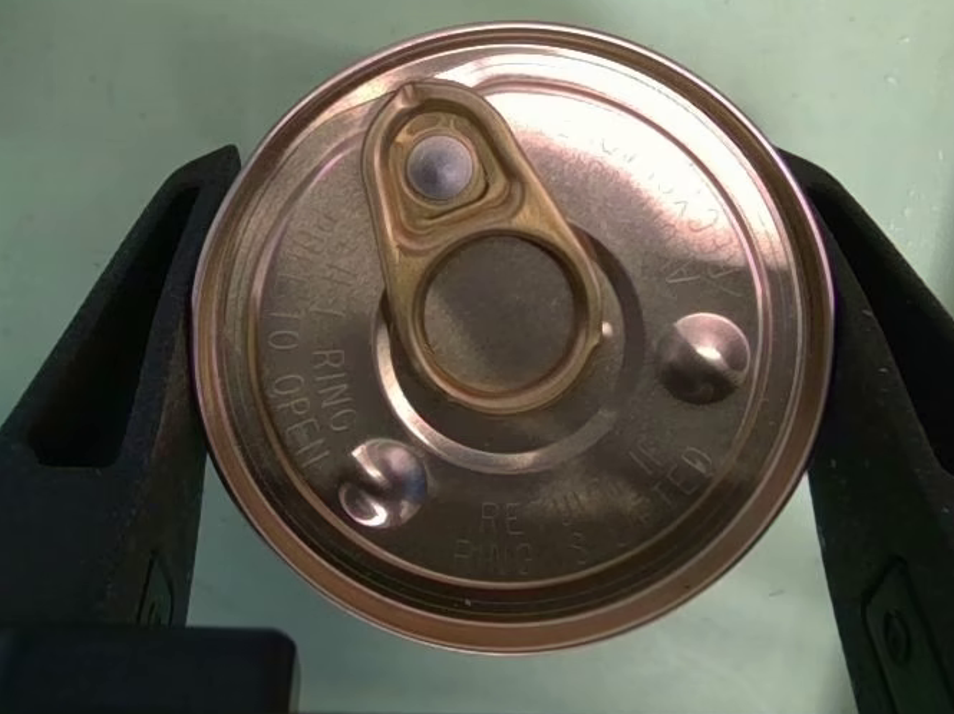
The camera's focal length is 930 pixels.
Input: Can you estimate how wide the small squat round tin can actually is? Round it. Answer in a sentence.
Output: The small squat round tin can measures 6 cm across.
